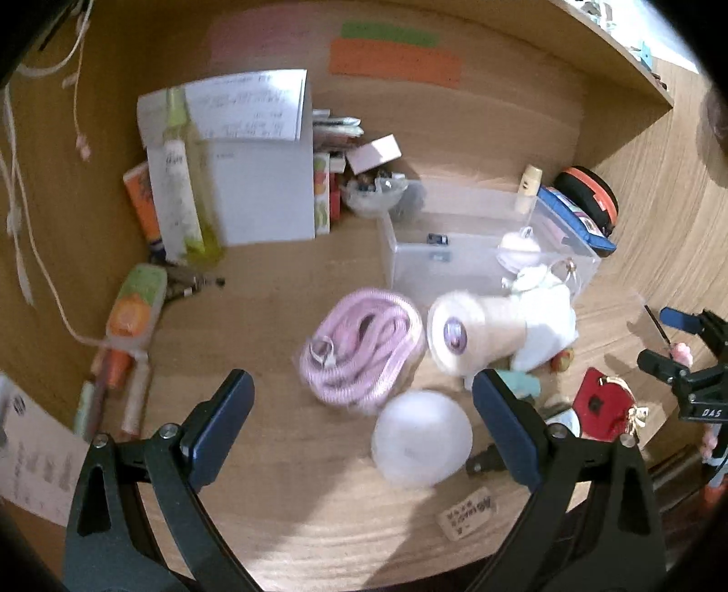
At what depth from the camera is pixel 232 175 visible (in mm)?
280

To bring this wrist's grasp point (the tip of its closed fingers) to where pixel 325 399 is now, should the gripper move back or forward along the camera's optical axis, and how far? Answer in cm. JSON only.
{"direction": "forward", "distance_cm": 5.0}

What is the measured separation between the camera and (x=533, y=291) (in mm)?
215

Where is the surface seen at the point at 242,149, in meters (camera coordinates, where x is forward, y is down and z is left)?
(0.262, -0.162, 0.136)

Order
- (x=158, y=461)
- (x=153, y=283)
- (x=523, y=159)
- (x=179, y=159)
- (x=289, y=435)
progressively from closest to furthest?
(x=158, y=461)
(x=289, y=435)
(x=179, y=159)
(x=153, y=283)
(x=523, y=159)

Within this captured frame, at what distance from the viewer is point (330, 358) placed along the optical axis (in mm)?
201

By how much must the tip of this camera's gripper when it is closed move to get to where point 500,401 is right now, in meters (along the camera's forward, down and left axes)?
(-0.047, 0.002, -0.047)

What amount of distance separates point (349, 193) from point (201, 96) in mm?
230

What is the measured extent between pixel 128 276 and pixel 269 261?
0.575 ft

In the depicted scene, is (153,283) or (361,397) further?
(153,283)

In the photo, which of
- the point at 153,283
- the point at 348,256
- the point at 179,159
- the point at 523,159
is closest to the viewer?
the point at 179,159

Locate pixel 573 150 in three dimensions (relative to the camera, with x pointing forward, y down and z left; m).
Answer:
(0.420, -0.313, -0.457)

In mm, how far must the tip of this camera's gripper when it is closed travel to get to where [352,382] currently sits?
63

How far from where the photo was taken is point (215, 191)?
0.942 feet

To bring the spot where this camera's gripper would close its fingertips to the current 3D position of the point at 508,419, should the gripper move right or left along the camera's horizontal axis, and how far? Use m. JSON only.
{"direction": "right", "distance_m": 0.047}

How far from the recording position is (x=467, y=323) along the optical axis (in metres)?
0.191

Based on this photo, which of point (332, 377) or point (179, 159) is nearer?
point (332, 377)

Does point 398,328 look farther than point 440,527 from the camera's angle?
Yes

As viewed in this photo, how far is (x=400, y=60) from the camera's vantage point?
1.002 feet

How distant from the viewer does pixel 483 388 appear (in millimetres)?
98

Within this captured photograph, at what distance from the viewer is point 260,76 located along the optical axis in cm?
18.3

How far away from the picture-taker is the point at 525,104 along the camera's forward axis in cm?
35.8

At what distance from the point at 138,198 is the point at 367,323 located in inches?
11.99

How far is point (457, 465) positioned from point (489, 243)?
318 mm

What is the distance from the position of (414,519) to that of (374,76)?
0.502 metres

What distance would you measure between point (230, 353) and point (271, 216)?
18.2 centimetres

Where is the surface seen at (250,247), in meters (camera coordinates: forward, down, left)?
(0.337, -0.062, 0.146)
